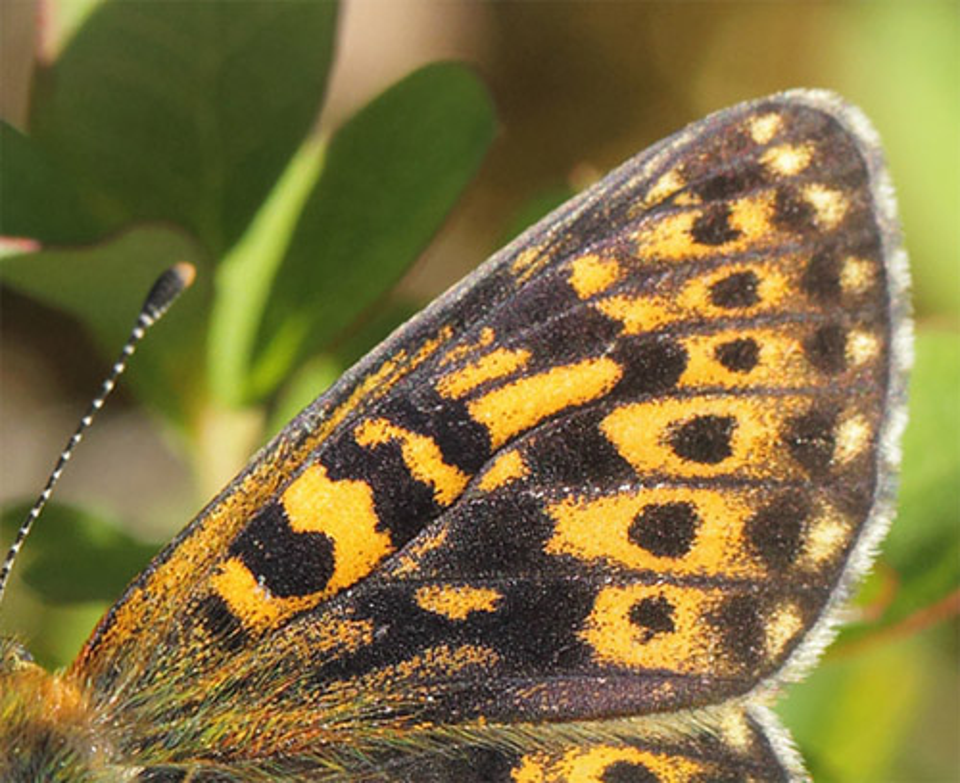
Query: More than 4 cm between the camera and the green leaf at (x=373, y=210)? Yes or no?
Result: yes
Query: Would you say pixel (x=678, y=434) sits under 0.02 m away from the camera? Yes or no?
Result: no
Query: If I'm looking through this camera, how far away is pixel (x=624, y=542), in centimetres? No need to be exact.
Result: I'd estimate 6 cm.
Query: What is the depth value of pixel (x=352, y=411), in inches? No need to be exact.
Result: Looks like 2 in.
